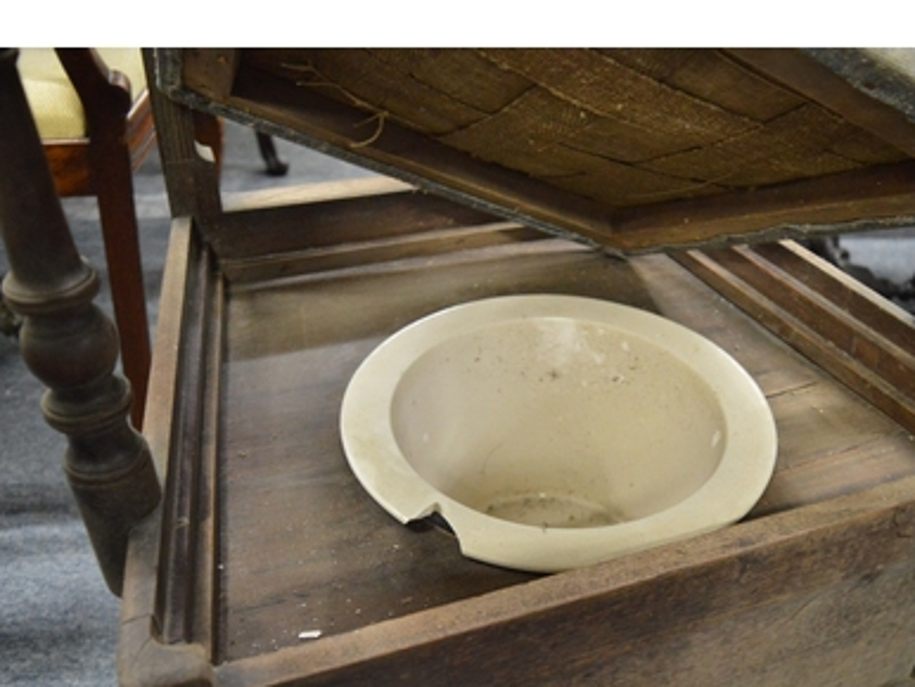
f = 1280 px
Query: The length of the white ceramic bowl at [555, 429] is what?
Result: 30.2 cm
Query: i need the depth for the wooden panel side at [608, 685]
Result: 69.6 cm
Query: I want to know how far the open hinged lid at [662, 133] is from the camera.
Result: 70.4 cm
